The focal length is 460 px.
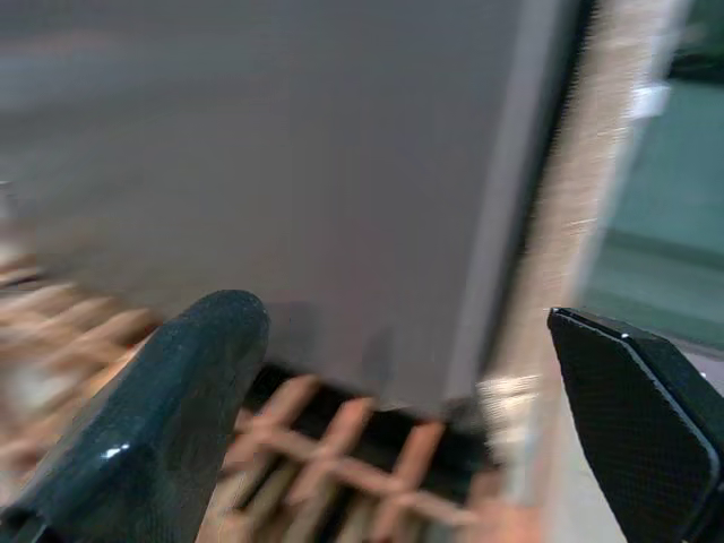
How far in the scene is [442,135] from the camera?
8.15 inches

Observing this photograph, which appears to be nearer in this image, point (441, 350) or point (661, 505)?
point (661, 505)

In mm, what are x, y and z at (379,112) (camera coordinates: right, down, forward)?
(7, -74, 212)

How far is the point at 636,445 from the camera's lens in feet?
0.234

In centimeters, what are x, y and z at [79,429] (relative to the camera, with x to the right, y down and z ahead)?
(-3.5, 1.9, 5.7)

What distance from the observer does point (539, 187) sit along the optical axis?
0.202 metres

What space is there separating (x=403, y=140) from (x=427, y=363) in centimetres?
13.3

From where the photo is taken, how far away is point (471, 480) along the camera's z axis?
0.908ft

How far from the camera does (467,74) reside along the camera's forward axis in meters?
0.190

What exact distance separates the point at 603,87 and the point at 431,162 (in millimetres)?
75

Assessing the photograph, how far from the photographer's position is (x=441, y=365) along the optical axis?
0.274 m

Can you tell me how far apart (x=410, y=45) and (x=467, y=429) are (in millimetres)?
217

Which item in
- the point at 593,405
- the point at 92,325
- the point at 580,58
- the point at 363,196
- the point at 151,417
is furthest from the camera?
the point at 92,325

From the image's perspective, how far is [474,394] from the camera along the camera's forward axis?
10.68 inches

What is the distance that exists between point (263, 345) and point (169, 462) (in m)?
0.041

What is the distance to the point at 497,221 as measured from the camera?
21.7 cm

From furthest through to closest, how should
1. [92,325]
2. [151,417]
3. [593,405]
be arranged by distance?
[92,325] > [593,405] > [151,417]

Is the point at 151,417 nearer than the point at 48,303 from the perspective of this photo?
Yes

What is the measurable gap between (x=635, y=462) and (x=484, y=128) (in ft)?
0.514

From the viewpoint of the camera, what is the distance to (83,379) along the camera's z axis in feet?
1.137

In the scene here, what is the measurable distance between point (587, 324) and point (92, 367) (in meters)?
0.355

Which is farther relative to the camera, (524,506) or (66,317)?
(66,317)

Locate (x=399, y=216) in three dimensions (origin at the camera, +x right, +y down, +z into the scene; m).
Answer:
(0.018, -0.029, 0.236)
